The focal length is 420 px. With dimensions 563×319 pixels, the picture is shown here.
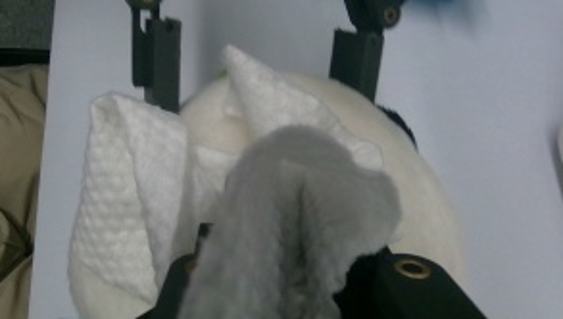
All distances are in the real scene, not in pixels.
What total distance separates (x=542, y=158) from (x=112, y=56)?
0.30 metres

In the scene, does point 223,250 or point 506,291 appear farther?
point 506,291

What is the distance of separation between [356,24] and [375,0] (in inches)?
0.44

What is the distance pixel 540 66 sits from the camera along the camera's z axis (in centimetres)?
34.1

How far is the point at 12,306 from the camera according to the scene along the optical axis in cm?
29.6

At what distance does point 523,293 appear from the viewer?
0.846 ft

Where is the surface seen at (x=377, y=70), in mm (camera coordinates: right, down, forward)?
(37, -35, 170)

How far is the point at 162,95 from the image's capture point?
0.428 feet

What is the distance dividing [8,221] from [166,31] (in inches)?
11.62

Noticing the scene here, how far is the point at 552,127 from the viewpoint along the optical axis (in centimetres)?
31.7

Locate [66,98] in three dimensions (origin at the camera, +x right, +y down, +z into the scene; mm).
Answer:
(-129, -36, 240)

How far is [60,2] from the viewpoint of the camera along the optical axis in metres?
0.27

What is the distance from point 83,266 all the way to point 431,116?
252 mm

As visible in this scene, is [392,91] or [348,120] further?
[392,91]

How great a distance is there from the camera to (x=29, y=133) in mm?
332

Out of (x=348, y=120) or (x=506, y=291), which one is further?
(x=506, y=291)

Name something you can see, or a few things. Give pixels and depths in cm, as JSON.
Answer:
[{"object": "white wet wipe", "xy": [285, 227], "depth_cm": 8.2}]

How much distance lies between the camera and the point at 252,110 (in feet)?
0.37
